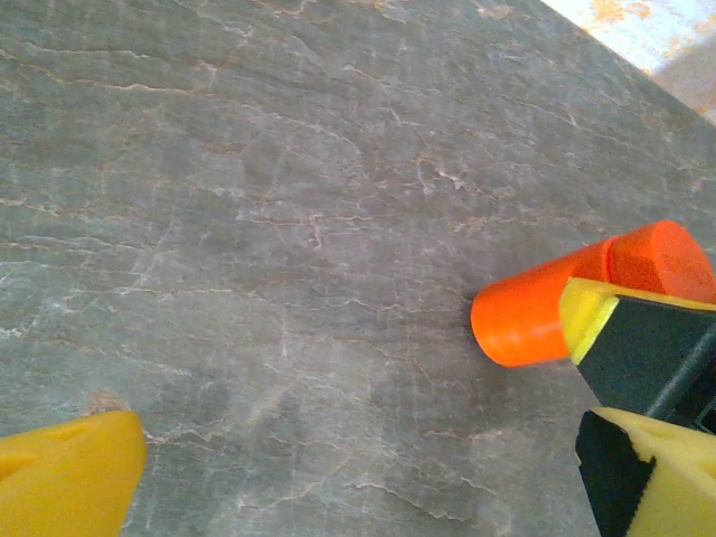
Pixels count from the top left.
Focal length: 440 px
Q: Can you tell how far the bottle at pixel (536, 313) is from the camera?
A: 22.2cm
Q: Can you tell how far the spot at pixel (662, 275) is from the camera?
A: 17.6cm
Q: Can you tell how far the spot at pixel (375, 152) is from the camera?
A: 29.1cm
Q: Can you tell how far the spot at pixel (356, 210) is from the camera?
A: 27.5cm
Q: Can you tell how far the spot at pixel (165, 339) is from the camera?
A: 22.2cm
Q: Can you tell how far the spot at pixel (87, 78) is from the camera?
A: 24.3cm
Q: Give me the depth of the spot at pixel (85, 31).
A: 25.0cm
